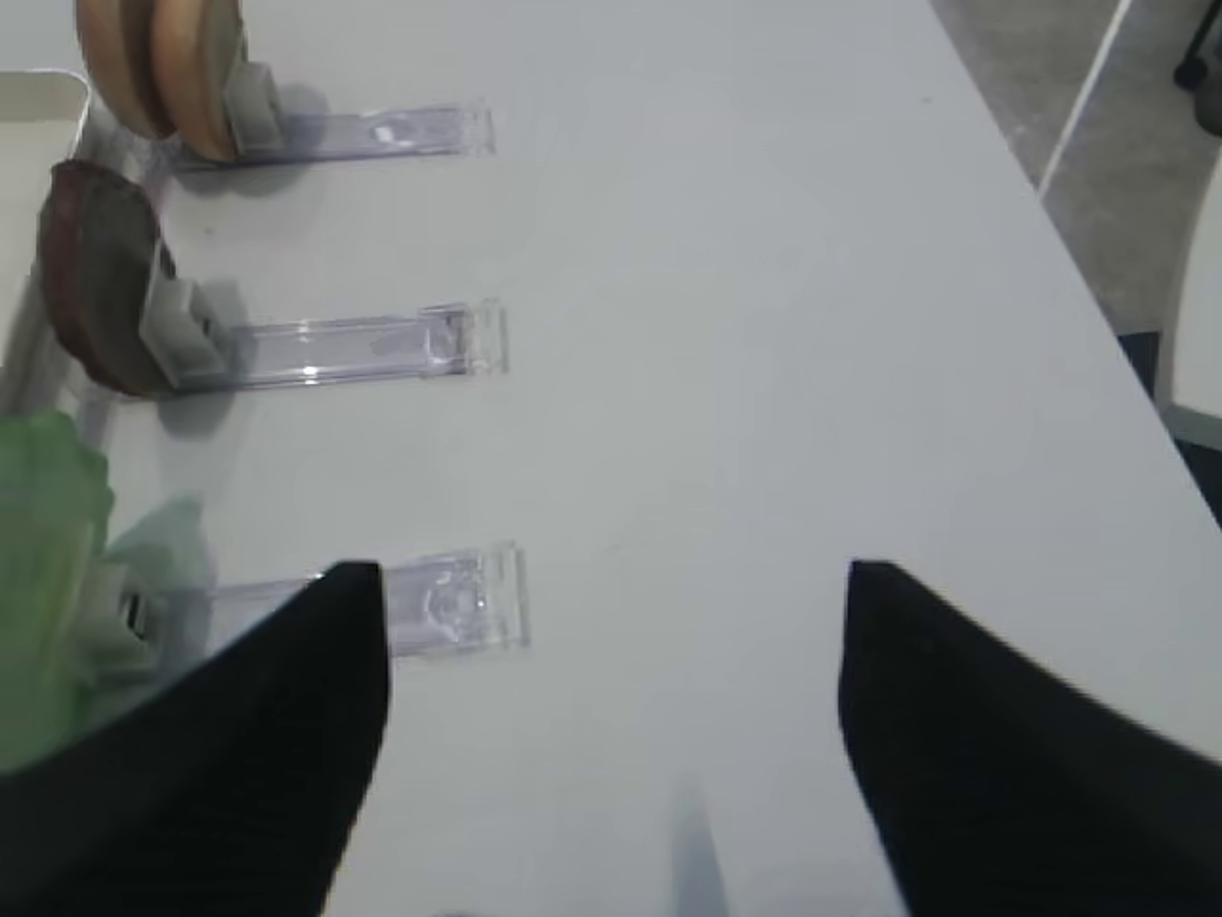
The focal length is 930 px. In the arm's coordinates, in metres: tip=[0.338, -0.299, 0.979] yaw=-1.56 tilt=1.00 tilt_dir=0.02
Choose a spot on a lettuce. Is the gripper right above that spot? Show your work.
Lettuce: pixel (41, 574)
Where the gripper would land: (619, 899)
Error right in the image ≈ -0.174 m
Error up in the image ≈ 0.081 m
Image right, in the arm's axes = (cos(yaw), sin(yaw)) = (cos(-1.56), sin(-1.56)) = (0.011, -1.000)
Image up, in the arm's axes = (-sin(yaw), cos(yaw)) = (1.000, 0.011)
Move = error right × image right + error up × image up = -0.174 × (0.011, -1.000) + 0.081 × (1.000, 0.011) = (0.079, 0.175) m
Target = tip + move = (0.338, -0.299) + (0.079, 0.175) = (0.417, -0.124) m
Distance to move = √(0.079² + 0.175²) = 0.192 m
Lined up (within 0.02 m)? 0.192 ≥ 0.02, so no
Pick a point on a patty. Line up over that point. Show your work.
Patty: pixel (94, 276)
Where the gripper would land: (619, 899)
Error right in the image ≈ -0.185 m
Error up in the image ≈ 0.188 m
Image right, in the arm's axes = (cos(yaw), sin(yaw)) = (cos(-1.56), sin(-1.56)) = (0.011, -1.000)
Image up, in the arm's axes = (-sin(yaw), cos(yaw)) = (1.000, 0.011)
Move = error right × image right + error up × image up = -0.185 × (0.011, -1.000) + 0.188 × (1.000, 0.011) = (0.186, 0.187) m
Target = tip + move = (0.338, -0.299) + (0.186, 0.187) = (0.524, -0.112) m
Distance to move = √(0.186² + 0.187²) = 0.264 m
Already lined up (within 0.02 m)? 0.264 ≥ 0.02, so no
